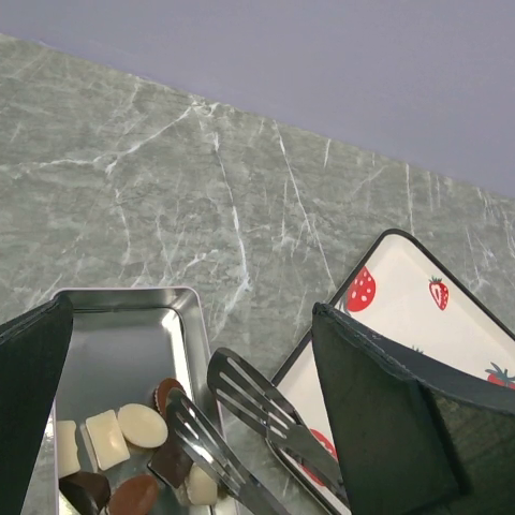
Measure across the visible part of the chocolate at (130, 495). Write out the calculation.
Actual size ≈ 3.1 cm
Edge pixels: (113, 495), (158, 495)
Size in the image = 158 − 113 = 45 px
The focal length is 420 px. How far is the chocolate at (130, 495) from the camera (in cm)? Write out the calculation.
Distance from the camera = focal length × actual size / size in the image = 420 × 3.1 / 45 = 28.9 cm
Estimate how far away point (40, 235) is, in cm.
36.7
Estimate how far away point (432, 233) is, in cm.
59.9
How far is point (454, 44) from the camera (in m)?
0.490
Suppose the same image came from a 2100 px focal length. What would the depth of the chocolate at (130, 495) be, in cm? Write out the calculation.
Distance from the camera = focal length × actual size / size in the image = 2100 × 3.1 / 45 = 144.7 cm
